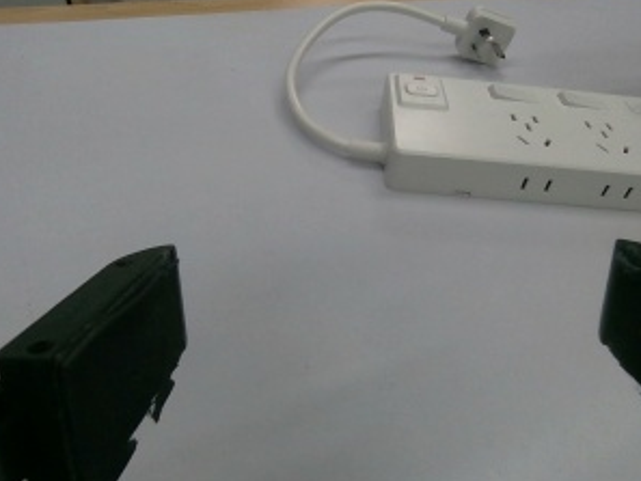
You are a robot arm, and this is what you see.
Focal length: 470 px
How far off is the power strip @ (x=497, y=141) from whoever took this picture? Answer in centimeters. 24.5
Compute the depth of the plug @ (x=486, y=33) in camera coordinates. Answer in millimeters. 346
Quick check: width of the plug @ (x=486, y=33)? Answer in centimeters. 3.7
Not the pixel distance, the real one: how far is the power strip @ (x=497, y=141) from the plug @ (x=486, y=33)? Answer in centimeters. 14.5
